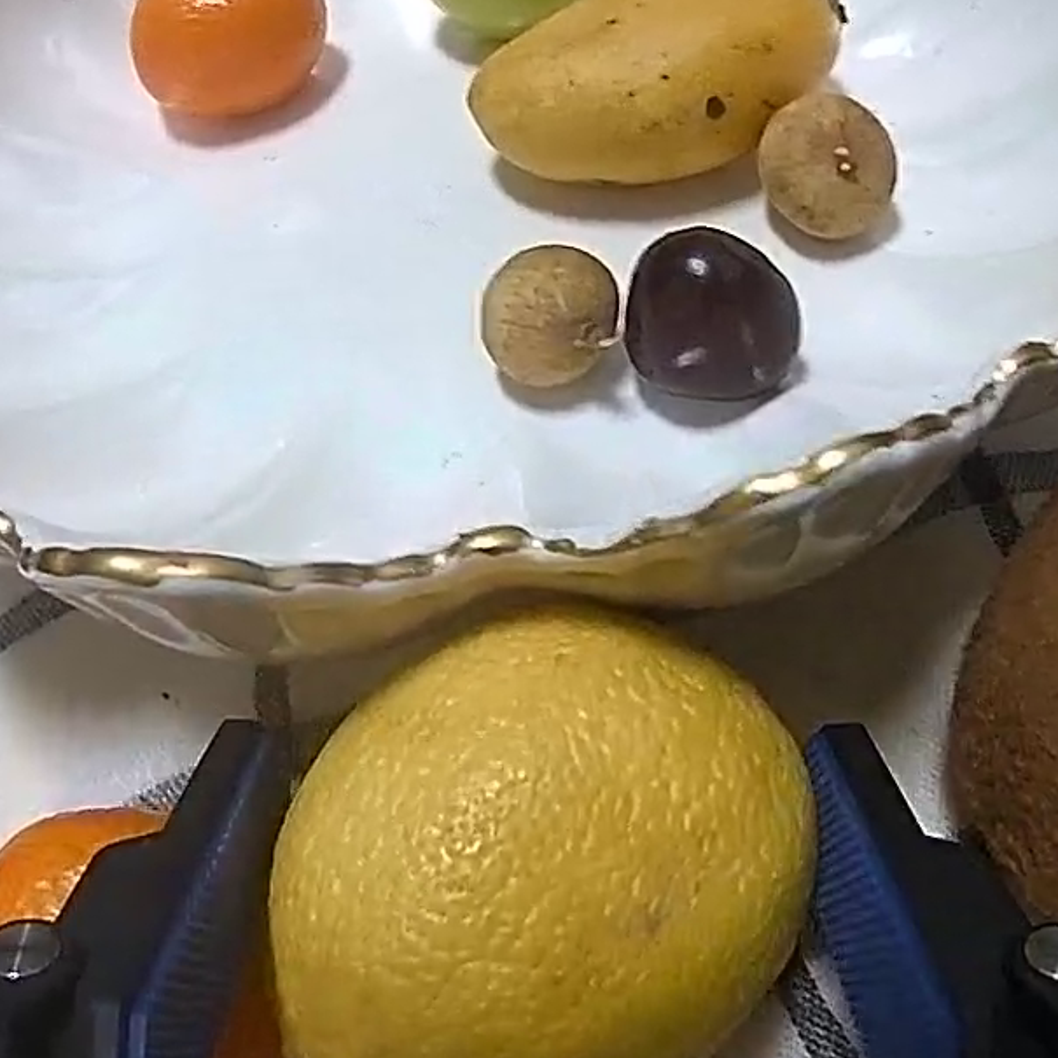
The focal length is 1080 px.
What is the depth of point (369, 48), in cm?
25.6
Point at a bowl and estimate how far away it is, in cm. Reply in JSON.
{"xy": [28, 261], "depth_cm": 20.9}
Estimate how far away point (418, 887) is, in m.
0.09
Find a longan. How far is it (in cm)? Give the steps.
Pixel: (829, 165)
Edges: (772, 115), (880, 222)
Size in the image = √((880 − 772)² + (222 − 115)²) = 152 px
Actual size ≈ 2.7 cm
Depth = focal length × actual size ÷ size in the image = 1080 × 2.7 ÷ 152 = 19.2 cm
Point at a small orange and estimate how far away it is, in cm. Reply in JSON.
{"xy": [229, 28], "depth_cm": 22.0}
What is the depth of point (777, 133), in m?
0.18
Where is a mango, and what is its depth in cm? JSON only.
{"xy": [660, 60], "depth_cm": 18.1}
